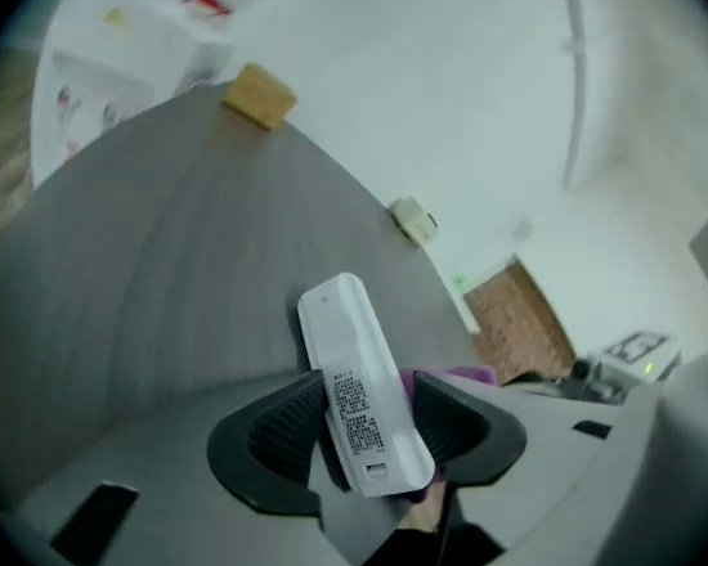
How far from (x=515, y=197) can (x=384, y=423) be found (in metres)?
1.580

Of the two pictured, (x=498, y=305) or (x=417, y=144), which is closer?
(x=417, y=144)

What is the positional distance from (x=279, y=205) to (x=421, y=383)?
0.208m

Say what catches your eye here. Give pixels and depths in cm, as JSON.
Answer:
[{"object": "remote control", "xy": [358, 396], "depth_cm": 9.2}]

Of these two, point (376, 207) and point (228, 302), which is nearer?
point (228, 302)

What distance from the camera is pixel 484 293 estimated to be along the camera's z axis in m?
1.705

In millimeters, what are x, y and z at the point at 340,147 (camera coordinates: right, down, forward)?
(-50, -463, 579)

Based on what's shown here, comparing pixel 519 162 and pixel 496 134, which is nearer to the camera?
pixel 496 134

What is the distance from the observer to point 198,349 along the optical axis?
0.245 ft

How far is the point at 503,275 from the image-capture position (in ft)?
5.308

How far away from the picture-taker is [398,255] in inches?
19.60

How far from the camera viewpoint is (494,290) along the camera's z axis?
5.410ft

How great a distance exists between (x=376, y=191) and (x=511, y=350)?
1.797 meters

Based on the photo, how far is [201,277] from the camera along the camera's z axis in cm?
9.4

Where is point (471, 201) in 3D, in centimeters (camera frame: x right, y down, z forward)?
(67.5, -47.2, 95.4)

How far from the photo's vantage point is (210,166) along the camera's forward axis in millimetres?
141

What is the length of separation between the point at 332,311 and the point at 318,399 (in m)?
0.047

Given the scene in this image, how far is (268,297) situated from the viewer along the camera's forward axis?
0.406 feet
